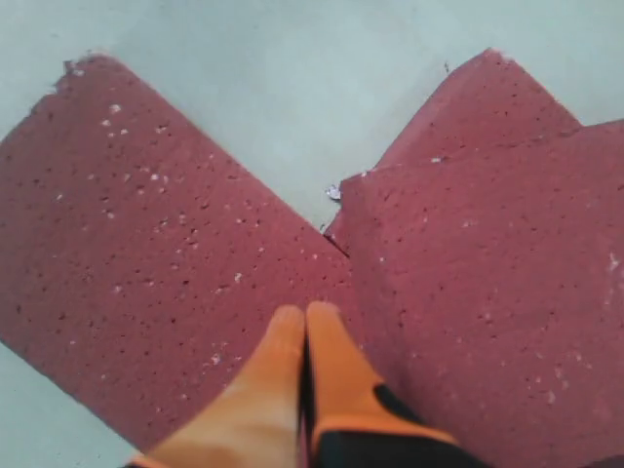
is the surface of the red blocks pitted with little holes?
yes, lots of small pits
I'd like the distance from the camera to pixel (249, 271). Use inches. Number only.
8.1
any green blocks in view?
no, none
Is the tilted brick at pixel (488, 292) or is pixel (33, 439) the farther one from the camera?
pixel (33, 439)
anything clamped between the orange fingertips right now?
No, the orange fingertips are closed together with nothing visible between them.
